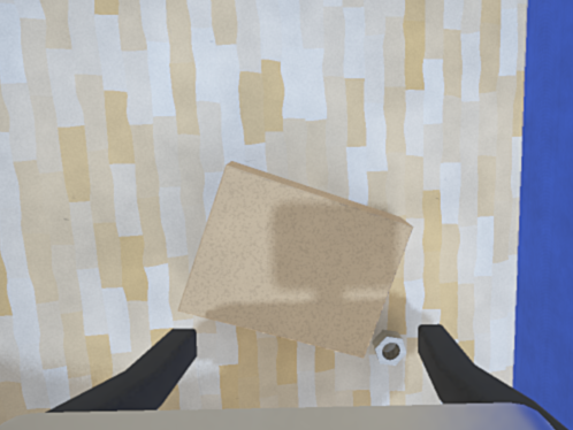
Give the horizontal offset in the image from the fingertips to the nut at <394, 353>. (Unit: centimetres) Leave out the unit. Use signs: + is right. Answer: 4.4
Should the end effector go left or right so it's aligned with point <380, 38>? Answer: right
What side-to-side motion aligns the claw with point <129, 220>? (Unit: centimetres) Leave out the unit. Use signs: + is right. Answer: -9.2
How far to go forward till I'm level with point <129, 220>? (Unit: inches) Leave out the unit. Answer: 2.3
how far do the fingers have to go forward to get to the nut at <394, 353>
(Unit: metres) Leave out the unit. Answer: 0.080
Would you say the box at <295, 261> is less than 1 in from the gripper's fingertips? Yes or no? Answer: No
